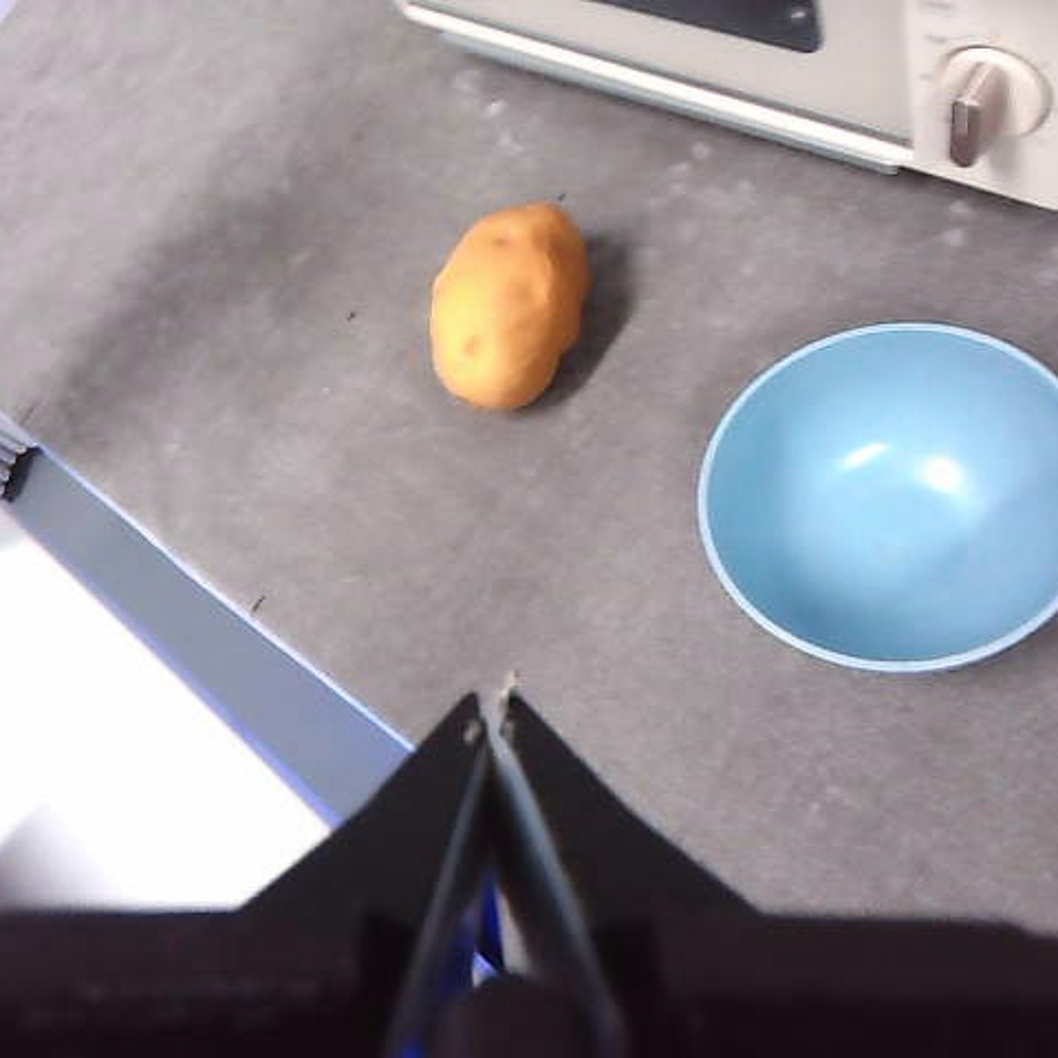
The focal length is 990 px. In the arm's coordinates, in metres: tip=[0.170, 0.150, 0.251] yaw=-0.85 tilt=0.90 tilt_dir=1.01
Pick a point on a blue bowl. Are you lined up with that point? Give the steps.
Blue bowl: pixel (904, 490)
Where the gripper would land, going straight down: (728, 920)
Error right in the picture ≈ 0.081 m
Error up in the picture ≈ 0.146 m
Picture right, in the arm's axes = (cos(yaw), sin(yaw)) = (cos(-0.85), sin(-0.85)) = (0.660, -0.751)
Picture up, in the arm's axes = (-sin(yaw), cos(yaw)) = (0.751, 0.660)
Move = error right * picture right + error up * picture up = 0.081 * (0.660, -0.751) + 0.146 * (0.751, 0.660) = (0.163, 0.036) m
New position = tip + move = (0.170, 0.150) + (0.163, 0.036) = (0.333, 0.186) m
Distance to move = sqrt(0.163^2 + 0.036^2) = 0.167 m
Lined up (within 0.02 m)? 0.167 >= 0.02, so no
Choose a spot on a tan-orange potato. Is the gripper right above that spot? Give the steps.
Tan-orange potato: pixel (508, 303)
Where the gripper would land, going straight down: (728, 920)
Error right in the picture ≈ -0.059 m
Error up in the picture ≈ 0.237 m
Picture right, in the arm's axes = (cos(yaw), sin(yaw)) = (cos(-0.85), sin(-0.85)) = (0.660, -0.751)
Picture up, in the arm's axes = (-sin(yaw), cos(yaw)) = (0.751, 0.660)
Move = error right * picture right + error up * picture up = -0.059 * (0.660, -0.751) + 0.237 * (0.751, 0.660) = (0.139, 0.201) m
New position = tip + move = (0.170, 0.150) + (0.139, 0.201) = (0.309, 0.351) m
Distance to move = sqrt(0.139^2 + 0.201^2) = 0.244 m
Lined up (within 0.02 m)? 0.244 >= 0.02, so no
